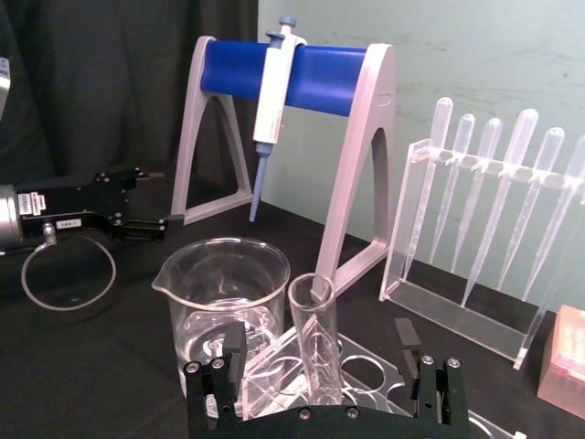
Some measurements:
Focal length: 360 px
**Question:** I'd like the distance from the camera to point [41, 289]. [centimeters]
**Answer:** 41.3 centimeters

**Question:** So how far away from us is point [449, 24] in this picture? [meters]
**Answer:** 0.653 meters

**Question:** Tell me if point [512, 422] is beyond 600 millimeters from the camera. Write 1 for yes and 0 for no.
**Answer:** 0

